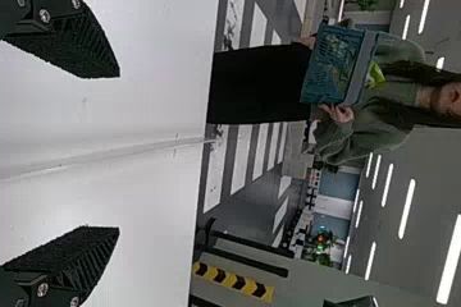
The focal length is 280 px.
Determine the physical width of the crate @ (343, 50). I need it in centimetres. 16.6 cm
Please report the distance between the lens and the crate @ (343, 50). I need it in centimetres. 79.5 cm
